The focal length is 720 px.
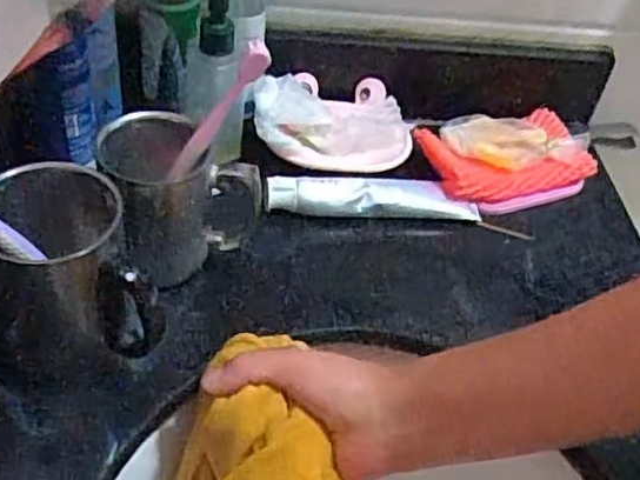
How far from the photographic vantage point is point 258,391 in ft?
1.368

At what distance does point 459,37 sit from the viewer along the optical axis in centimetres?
67.9

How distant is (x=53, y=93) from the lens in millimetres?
500

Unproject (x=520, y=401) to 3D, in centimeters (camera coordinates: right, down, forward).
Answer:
(10.8, 8.7, 39.8)

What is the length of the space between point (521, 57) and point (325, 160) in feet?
0.747

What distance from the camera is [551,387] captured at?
394 mm

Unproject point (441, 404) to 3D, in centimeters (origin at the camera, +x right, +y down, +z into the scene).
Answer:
(6.7, 9.0, 40.3)

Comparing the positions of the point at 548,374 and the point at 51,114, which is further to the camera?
the point at 51,114

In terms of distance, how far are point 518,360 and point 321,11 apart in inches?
15.22

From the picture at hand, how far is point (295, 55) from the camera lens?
66.6 cm

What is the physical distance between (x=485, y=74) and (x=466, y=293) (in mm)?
243

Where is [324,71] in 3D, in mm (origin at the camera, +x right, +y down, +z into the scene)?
(4, -159, 683)

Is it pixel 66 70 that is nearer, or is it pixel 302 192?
pixel 66 70

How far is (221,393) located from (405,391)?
0.106 meters

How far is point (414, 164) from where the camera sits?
0.639m

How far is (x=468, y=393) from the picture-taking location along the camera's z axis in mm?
402

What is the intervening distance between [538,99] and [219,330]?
1.363ft

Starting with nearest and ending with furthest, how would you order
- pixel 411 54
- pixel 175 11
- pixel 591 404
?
pixel 591 404 < pixel 175 11 < pixel 411 54

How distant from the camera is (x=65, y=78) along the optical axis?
0.501 metres

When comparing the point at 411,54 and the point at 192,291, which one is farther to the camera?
the point at 411,54

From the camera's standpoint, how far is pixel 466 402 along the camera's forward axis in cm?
40.2

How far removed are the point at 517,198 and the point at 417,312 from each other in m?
0.159

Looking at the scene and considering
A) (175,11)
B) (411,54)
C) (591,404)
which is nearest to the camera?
(591,404)
